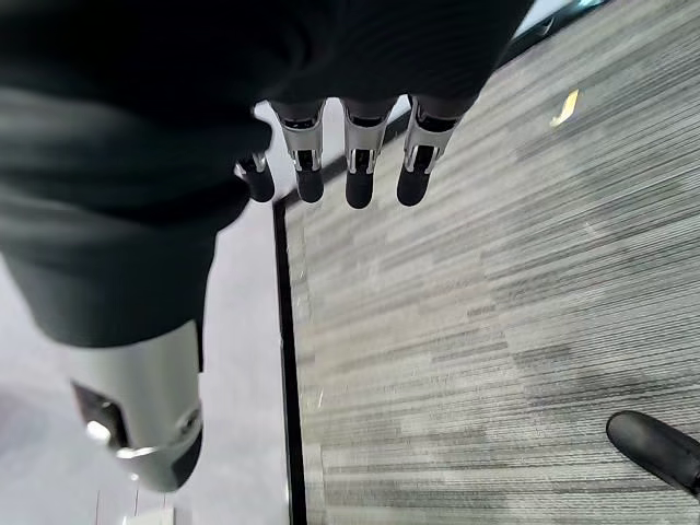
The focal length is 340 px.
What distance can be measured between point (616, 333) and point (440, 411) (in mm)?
317

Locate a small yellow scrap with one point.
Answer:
(566,106)

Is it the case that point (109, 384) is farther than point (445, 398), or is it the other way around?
point (445, 398)

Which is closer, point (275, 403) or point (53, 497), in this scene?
point (53, 497)

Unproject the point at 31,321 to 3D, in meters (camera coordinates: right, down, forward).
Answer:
(-0.510, 0.072, 0.583)

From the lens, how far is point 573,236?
590 mm

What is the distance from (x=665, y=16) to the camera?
1.891ft

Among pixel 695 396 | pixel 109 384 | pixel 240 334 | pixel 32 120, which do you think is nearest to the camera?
pixel 32 120

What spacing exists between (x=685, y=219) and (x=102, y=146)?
716mm

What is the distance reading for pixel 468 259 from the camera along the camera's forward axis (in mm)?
700

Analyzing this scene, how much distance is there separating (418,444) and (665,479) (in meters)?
0.363

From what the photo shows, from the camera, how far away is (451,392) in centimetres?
66.0

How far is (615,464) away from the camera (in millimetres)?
487

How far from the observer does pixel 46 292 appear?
5.6 centimetres

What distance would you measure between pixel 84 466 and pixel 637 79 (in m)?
1.144

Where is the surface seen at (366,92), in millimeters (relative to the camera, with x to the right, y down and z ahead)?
(8, -45, 83)

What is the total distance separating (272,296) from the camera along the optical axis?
3.318ft

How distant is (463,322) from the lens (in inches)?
26.63
